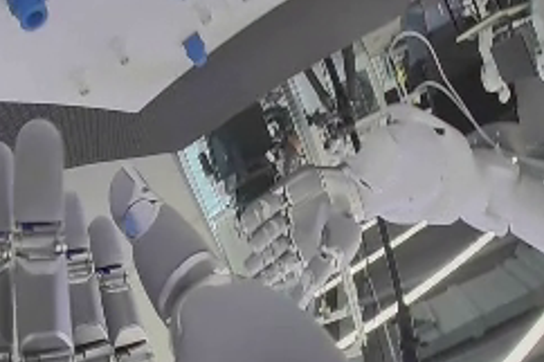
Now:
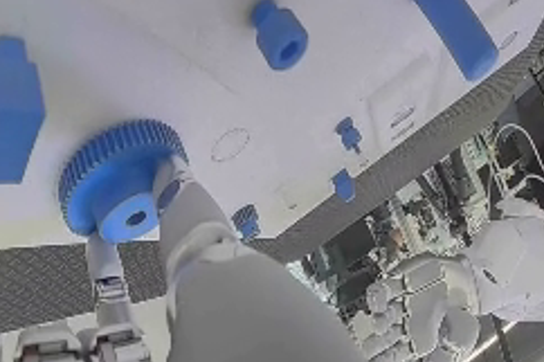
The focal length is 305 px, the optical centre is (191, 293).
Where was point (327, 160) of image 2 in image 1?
[160, 12]
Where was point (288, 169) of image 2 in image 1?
[112, 20]
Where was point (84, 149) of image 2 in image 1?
out of view
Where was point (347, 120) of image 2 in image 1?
out of view
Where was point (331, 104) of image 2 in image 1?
out of view
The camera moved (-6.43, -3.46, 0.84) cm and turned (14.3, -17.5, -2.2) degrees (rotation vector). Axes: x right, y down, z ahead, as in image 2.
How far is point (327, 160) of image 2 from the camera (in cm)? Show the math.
In image 1: (160, 12)
Lens distortion: too large to triangulate
Estimated depth: about 24.3 cm
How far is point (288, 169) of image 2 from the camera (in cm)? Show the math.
In image 1: (112, 20)
Lens distortion: too large to triangulate
Estimated depth: about 22.3 cm
